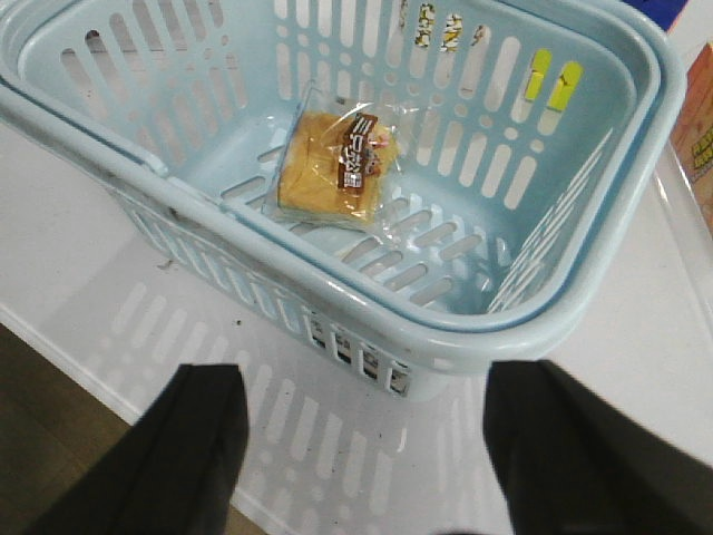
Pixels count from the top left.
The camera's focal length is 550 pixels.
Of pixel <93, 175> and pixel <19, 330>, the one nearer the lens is pixel <93, 175>.
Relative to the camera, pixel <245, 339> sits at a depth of 389 mm.
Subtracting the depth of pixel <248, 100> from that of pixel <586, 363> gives -76 mm.
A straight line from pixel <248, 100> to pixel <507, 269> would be 252 mm long.
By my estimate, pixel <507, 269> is 410 mm from the camera.
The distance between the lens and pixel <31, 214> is 438 mm.
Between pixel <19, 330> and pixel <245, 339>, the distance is 159 mm.
